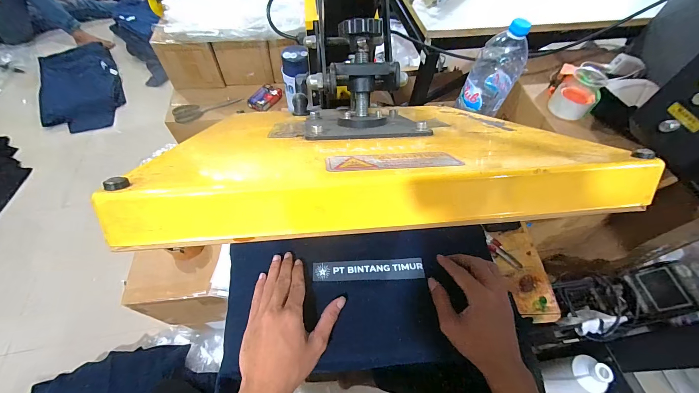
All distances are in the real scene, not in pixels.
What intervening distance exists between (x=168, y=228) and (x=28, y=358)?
2.276 metres

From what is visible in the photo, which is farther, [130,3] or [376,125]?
[130,3]

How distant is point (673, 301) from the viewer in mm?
724

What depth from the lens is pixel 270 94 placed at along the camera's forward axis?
858mm

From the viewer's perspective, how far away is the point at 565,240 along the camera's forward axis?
985mm

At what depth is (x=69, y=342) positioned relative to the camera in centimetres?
176.5

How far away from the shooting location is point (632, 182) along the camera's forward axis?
0.702 feet

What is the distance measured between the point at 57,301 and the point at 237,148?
2.225m

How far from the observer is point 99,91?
5.117ft

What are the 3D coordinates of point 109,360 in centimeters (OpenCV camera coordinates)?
(-74.9, 51.2, 92.5)

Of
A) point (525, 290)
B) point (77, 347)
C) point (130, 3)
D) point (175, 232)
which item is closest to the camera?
point (175, 232)

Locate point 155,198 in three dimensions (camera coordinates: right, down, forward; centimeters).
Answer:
(-11.7, 0.1, 18.0)

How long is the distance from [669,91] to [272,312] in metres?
0.656

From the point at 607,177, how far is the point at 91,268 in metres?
2.523

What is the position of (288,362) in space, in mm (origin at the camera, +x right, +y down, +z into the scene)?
(-69, 189, 337)

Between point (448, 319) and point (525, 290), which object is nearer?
point (448, 319)

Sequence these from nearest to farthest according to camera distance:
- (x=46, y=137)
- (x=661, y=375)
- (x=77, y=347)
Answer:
(x=661, y=375)
(x=46, y=137)
(x=77, y=347)

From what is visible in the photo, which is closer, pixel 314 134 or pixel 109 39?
pixel 314 134

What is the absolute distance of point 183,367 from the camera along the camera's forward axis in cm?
102.7

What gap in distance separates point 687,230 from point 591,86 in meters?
0.512

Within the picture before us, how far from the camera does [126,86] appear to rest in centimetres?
155.7

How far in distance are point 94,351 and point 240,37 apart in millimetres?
2286

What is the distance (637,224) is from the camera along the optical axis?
2.924 ft
